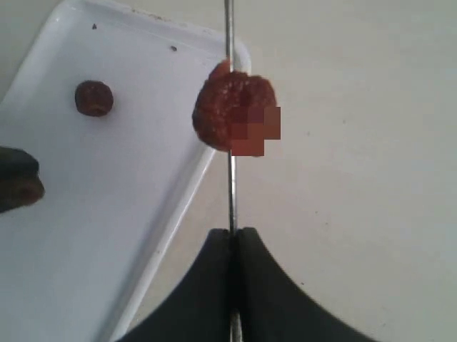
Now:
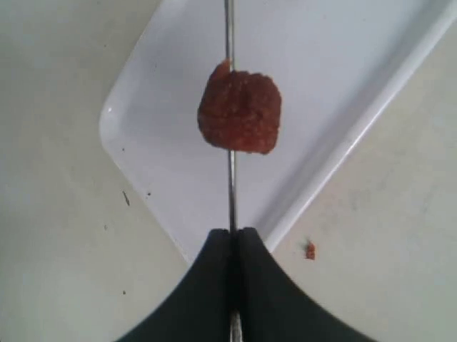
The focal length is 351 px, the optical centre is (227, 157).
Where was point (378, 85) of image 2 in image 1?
[176, 203]
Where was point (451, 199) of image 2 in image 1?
hidden
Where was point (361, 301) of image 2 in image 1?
out of view
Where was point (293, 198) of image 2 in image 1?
[125, 309]
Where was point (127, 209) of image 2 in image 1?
out of view
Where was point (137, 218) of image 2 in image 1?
out of view
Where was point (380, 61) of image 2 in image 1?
[176, 182]
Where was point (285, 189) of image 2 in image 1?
[118, 301]
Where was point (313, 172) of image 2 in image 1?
[138, 282]
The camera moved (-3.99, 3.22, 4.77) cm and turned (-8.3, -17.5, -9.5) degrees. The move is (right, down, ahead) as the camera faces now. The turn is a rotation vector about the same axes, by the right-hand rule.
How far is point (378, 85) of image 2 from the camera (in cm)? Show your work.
Match in image 1: (176, 203)
Lens distortion: small
With the camera's turn undone = (176, 203) rotated by (8.3, 17.5, 9.5) degrees = (281, 152)
Parallax in x = 281 - 378 = -97 px
Pixels from centre = 281 - 227 = 54 px
Depth = (focal length · move right - pixels from centre · move ahead) / parallax = (351 · (-3.99) - 54 · 4.77) / (-97) = (-1400.49 - 257.58) / (-97) = -1658.07 / (-97) = 17.1 cm
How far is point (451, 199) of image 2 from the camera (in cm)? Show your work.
Match in image 1: hidden, so can't triangulate
Depth by eye ≈ 15.3 cm
